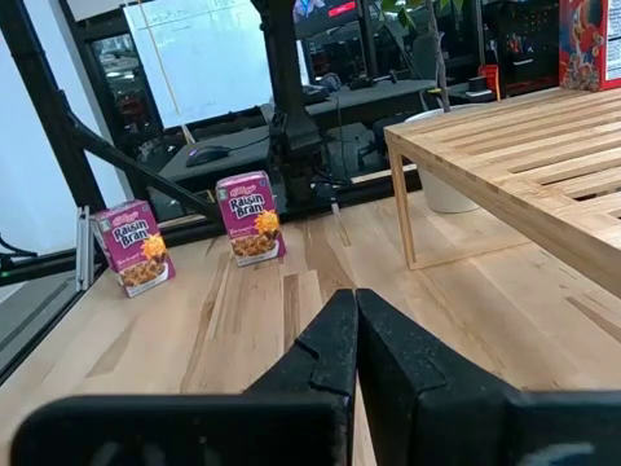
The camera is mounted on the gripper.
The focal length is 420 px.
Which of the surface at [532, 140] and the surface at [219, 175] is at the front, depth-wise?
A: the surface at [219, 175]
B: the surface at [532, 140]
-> B
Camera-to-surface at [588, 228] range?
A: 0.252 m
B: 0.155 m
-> B
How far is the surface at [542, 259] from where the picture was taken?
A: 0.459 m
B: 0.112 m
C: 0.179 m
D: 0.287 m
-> A
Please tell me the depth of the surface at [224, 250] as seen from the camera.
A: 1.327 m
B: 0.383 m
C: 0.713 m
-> C
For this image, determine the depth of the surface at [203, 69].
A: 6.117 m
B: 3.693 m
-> B
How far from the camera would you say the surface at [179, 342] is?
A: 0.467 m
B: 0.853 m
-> A
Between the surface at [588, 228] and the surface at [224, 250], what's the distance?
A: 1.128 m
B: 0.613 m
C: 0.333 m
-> B
